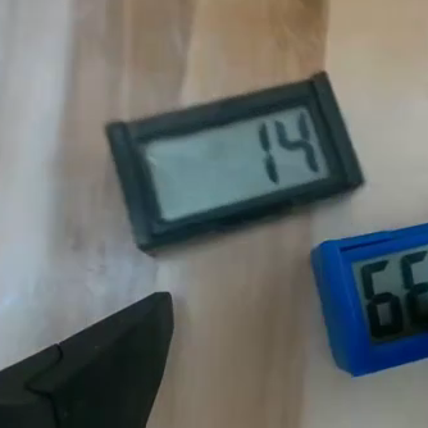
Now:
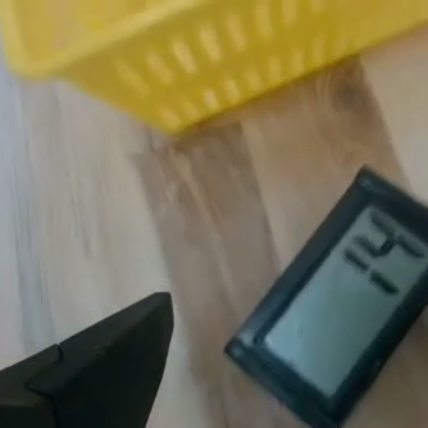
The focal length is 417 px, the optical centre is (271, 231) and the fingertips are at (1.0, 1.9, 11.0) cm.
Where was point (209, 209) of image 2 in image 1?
[133, 29]
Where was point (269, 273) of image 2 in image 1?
[170, 104]
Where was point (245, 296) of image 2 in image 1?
[135, 114]
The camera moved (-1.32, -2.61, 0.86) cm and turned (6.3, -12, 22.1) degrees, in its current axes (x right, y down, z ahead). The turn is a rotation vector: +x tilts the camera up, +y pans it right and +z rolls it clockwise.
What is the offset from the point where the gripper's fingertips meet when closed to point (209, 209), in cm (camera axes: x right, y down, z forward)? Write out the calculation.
Same point in image 1: (133, 29)
Lens distortion: small
Without the rotation = (133, 29) rotated by (-6.3, 12, -22.1) degrees = (176, 136)
Shift in y = 136 - 209 = -73 px
Pixels from centre = 136 - 231 = -95 px
Depth = (focal length * move down - pixels from centre * move ahead) / shift = (417 * (-2.61) - (-95) * 0.86) / (-73) = (-1088.37 - (-81.7)) / (-73) = -1006.67 / (-73) = 13.8 cm
Right of the camera = (x - centre x) * depth / focal length = (209 - 271) * 13.8 / 417 = -2.1 cm
Down from the camera = (y - centre y) * depth / focal length = (209 - 231) * 13.8 / 417 = -0.7 cm
Offset = (right, down, depth) - fingertips = (-2.1, -0.7, 13.8) - (1.0, 1.9, 11.0) = (-3.1, -2.6, 2.8) cm
Is that point where the fingertips would close? no
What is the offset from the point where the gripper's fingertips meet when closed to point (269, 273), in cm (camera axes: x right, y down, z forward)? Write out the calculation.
Same point in image 1: (170, 104)
Lens distortion: small
Without the rotation = (170, 104) rotated by (-6.3, 12, -22.1) degrees = (229, 183)
Shift in y = 183 - 273 = -90 px
Pixels from centre = 183 - 231 = -48 px
Depth = (focal length * move down - pixels from centre * move ahead) / shift = (417 * (-2.61) - (-48) * 0.86) / (-90) = (-1088.37 - (-41.28)) / (-90) = -1047.09 / (-90) = 11.6 cm
Right of the camera = (x - centre x) * depth / focal length = (269 - 271) * 11.6 / 417 = -0.1 cm
Down from the camera = (y - centre y) * depth / focal length = (273 - 231) * 11.6 / 417 = 1.2 cm
Offset = (right, down, depth) - fingertips = (-0.1, 1.2, 11.6) - (1.0, 1.9, 11.0) = (-1.1, -0.7, 0.6) cm
Is that point where the fingertips would close? maybe
